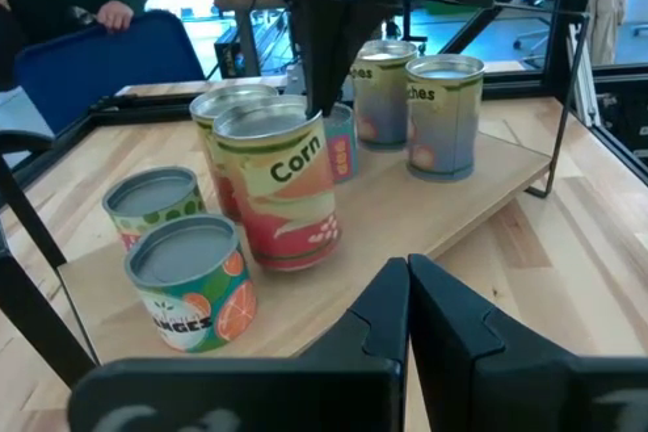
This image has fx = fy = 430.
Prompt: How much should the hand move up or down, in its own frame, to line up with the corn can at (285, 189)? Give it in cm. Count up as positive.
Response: -3

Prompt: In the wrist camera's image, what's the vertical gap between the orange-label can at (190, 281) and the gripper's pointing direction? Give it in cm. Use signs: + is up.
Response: -6

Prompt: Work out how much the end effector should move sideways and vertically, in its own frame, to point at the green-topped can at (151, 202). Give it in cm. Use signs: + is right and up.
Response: -16, -5

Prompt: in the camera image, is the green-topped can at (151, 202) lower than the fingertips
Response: no

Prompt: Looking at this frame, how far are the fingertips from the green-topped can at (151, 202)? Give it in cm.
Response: 25

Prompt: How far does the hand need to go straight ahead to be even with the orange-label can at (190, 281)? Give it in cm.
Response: 10

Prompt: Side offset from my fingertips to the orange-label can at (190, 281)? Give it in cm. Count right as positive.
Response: -10

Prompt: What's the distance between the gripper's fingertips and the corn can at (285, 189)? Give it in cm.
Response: 17

